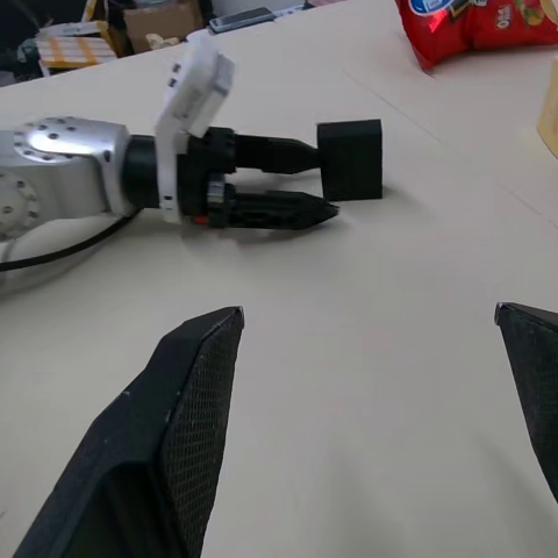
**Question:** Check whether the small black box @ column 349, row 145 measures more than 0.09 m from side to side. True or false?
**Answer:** false

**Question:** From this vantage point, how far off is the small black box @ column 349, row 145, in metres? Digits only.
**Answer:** 0.308

